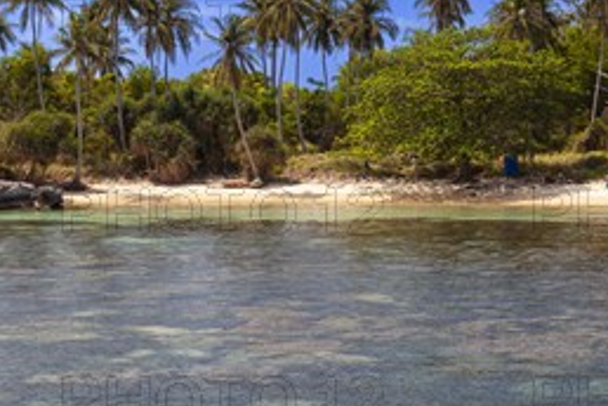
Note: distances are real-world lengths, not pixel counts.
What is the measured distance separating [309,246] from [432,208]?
27899 millimetres

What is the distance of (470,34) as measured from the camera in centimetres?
8040

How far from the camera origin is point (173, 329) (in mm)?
21400

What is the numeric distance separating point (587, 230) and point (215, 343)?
32.7 metres

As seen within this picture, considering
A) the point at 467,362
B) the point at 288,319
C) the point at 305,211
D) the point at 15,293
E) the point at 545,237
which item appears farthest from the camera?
the point at 305,211

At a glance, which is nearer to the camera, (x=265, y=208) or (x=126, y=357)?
(x=126, y=357)

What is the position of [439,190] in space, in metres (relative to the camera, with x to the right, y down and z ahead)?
(8.94, -0.83, 76.30)

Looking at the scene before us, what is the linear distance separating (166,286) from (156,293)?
4.90ft

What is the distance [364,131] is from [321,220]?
19677mm

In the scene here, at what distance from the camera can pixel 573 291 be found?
2683cm

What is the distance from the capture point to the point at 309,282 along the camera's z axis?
29434mm

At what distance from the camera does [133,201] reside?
247ft

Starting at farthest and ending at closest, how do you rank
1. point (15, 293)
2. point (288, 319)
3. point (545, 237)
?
point (545, 237) > point (15, 293) > point (288, 319)

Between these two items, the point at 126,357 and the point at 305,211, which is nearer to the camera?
the point at 126,357

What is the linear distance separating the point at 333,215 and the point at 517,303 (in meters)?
39.0

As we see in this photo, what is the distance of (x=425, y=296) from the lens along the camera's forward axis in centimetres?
2629

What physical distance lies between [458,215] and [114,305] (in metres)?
38.4

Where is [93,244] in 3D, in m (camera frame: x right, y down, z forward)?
(-7.96, 1.56, 43.31)

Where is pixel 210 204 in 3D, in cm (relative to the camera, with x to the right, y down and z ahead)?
(-595, 10, 7352)

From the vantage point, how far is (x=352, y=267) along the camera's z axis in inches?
1310

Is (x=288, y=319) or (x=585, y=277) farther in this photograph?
(x=585, y=277)

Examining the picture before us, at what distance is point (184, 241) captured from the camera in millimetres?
44168

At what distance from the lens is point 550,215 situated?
2390 inches
